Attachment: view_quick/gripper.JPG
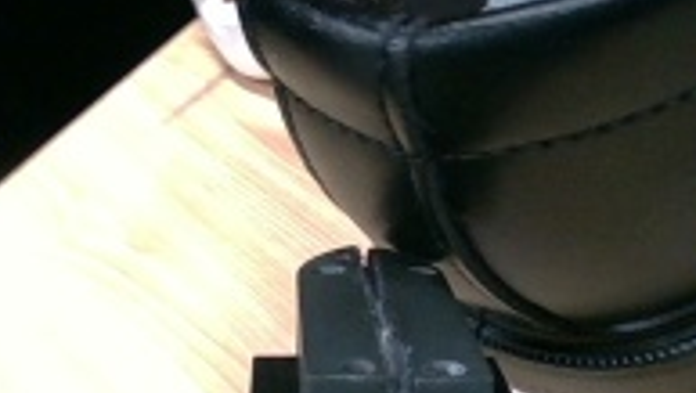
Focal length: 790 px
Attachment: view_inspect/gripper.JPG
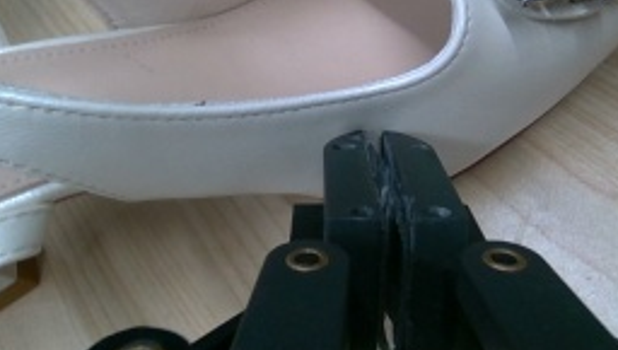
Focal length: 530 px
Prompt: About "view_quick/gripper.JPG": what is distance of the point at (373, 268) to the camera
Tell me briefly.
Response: About 11.2 cm from the camera.

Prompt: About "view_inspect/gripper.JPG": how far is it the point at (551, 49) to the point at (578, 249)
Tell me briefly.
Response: approx 4.4 cm

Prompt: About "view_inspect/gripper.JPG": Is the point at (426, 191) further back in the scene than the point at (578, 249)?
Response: no

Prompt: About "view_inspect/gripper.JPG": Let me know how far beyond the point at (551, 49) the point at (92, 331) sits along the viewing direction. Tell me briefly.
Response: It's 4.8 cm deeper.

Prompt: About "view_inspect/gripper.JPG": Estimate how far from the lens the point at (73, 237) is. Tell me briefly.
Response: Depth: 16.0 cm.

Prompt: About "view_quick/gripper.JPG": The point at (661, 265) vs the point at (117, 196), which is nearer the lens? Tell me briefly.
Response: The point at (661, 265) sits closer.

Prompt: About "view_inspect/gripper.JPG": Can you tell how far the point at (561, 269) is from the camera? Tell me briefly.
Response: The point at (561, 269) sits about 11.1 cm away.

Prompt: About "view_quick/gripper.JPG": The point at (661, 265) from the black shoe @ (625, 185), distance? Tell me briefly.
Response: About 1.5 cm, straight-line.

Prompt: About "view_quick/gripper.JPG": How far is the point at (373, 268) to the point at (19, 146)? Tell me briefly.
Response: 56.0 cm or so.

